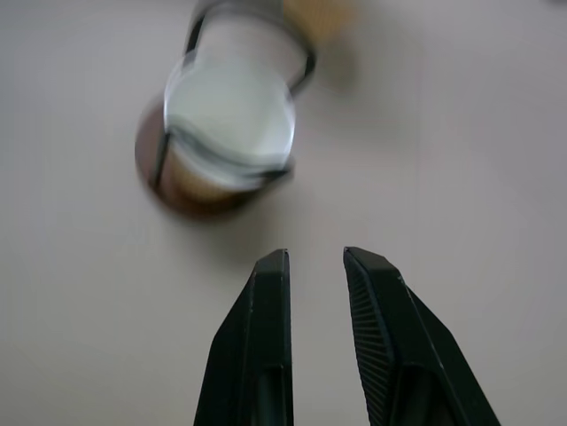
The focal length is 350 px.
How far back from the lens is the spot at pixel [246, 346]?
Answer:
0.063 metres
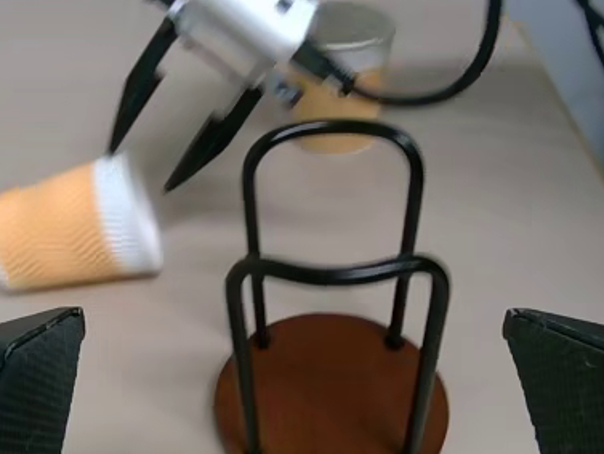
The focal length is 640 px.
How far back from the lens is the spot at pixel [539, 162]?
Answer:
0.425 metres
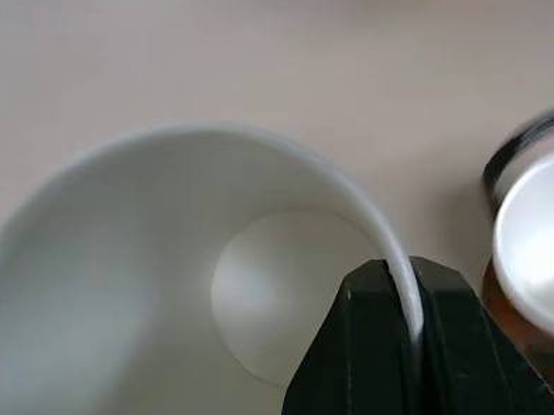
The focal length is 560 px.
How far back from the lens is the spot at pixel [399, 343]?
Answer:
0.066 metres
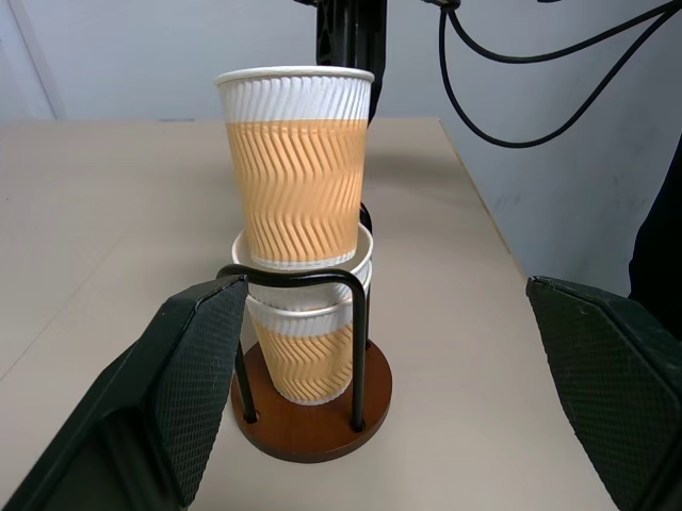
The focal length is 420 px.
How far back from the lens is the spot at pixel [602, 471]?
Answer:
0.074 metres
